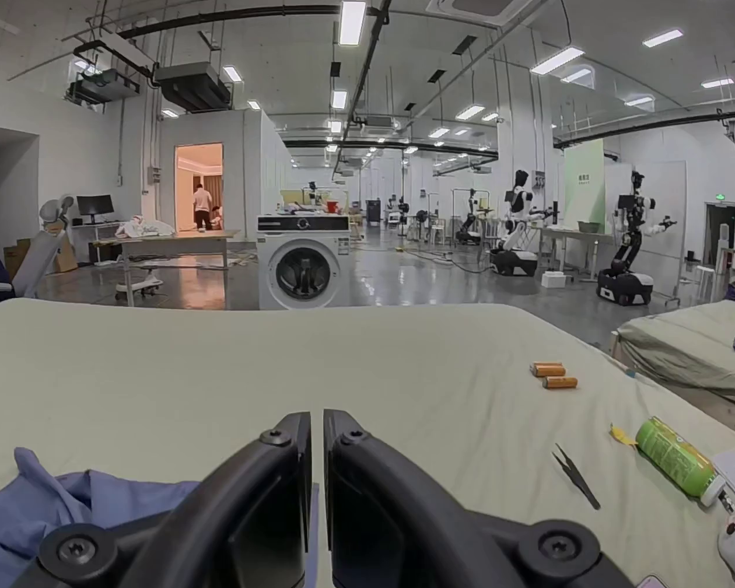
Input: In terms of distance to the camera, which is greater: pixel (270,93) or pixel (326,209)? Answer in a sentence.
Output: Pixel (270,93) lies farther out.
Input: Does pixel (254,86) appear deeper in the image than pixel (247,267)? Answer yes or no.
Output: Yes.
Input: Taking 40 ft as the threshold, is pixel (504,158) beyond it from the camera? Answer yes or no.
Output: No.
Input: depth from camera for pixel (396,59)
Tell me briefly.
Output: Roughly 24.2 ft.
